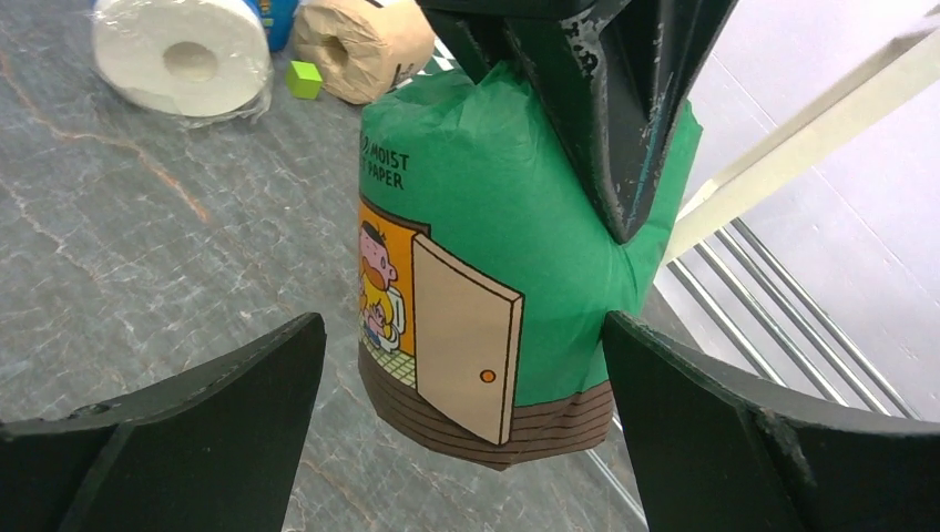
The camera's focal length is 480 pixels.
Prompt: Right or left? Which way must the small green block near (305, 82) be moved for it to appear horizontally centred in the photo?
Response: Right.

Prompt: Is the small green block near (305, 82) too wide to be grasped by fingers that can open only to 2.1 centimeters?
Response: Yes.

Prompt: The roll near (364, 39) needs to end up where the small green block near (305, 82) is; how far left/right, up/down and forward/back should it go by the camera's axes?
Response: Left 6.0 centimeters, down 3.7 centimeters, forward 1.1 centimeters.

